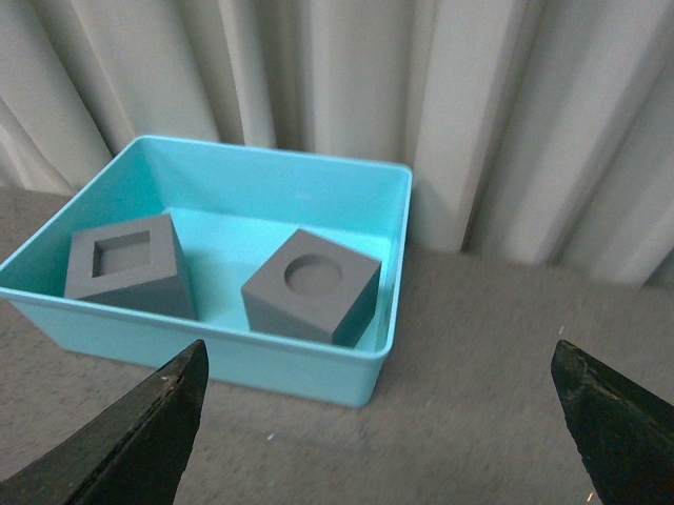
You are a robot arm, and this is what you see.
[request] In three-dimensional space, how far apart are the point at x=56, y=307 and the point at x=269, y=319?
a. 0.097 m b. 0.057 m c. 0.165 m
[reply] c
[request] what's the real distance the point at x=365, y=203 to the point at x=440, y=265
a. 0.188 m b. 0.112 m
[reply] b
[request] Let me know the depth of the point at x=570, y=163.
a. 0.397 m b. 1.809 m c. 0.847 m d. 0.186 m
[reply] a
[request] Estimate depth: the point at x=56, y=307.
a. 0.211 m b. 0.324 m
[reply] b
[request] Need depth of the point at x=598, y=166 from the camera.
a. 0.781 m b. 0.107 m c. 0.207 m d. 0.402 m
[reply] d
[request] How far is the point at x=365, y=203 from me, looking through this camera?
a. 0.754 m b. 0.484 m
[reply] b
